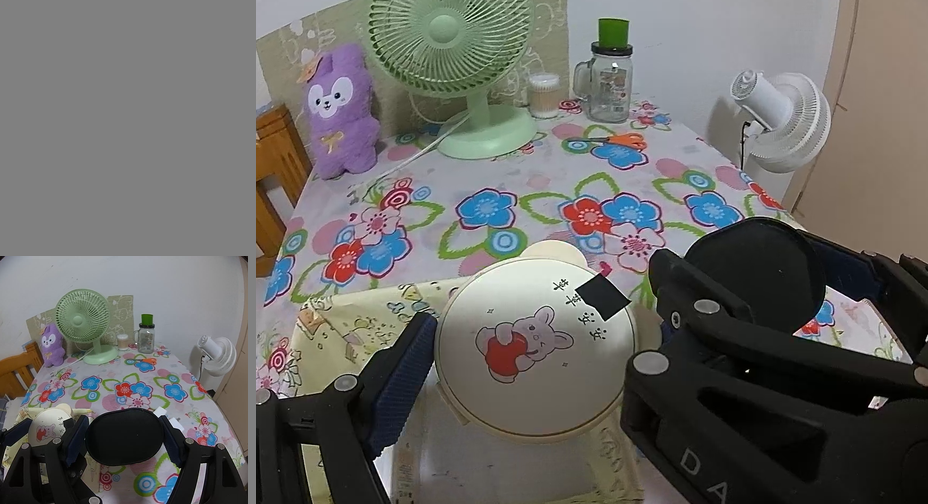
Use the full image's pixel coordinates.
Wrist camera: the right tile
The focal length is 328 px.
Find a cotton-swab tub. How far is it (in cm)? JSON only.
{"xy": [544, 95], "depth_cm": 55.9}
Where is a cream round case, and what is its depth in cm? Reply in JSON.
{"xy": [537, 352], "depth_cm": 10.8}
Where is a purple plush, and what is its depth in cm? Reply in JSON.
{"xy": [340, 107], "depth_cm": 42.3}
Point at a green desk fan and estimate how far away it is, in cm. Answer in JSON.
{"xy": [447, 22], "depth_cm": 30.5}
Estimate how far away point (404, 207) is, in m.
0.411
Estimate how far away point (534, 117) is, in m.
0.594
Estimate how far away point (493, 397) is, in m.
0.098
